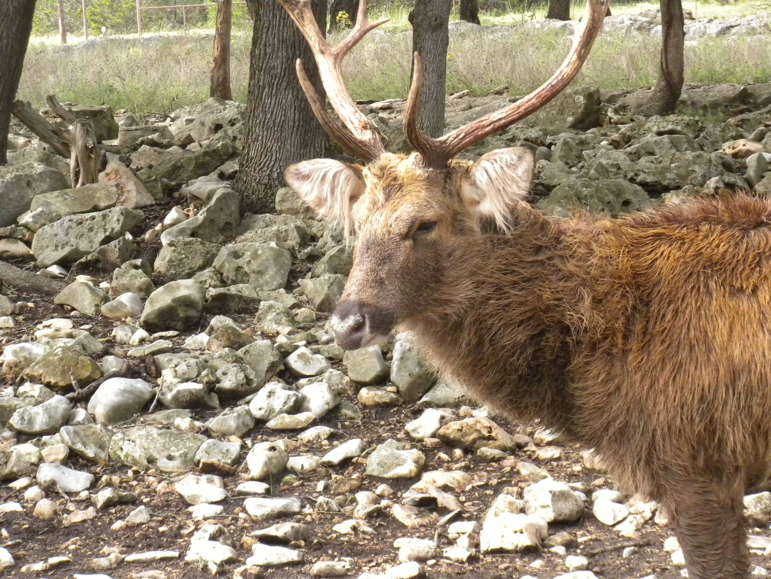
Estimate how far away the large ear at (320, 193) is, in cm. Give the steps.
Edge pixels: (286, 182), (364, 182)
True span ≈ 16.1 cm
Span in the image = 364 - 286 = 78 px
Focal length ≈ 2640 px
Distance from the camera = focal length × true span / span in the image = 2640 × 16.1 / 78 = 544.9 cm
